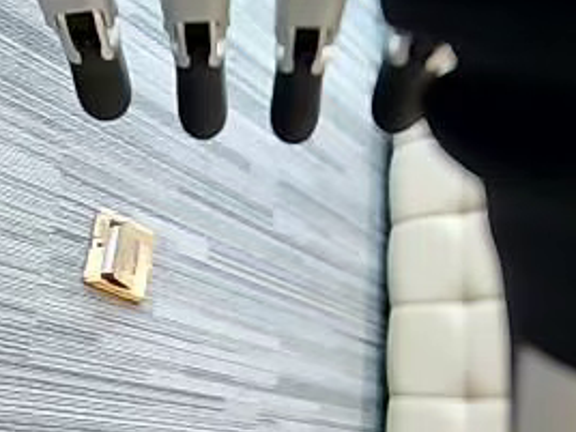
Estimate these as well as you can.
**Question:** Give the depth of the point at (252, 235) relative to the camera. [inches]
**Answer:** Estimated at 46 in.

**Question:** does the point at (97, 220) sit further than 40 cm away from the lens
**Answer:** Yes.

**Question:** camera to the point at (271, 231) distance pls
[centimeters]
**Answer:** Close to 122 cm.

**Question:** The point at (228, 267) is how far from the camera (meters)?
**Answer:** Close to 1.11 m.

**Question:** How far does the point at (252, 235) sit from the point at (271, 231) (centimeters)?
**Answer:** approx 6 cm

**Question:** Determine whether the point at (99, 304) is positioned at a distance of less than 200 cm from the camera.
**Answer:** Yes.

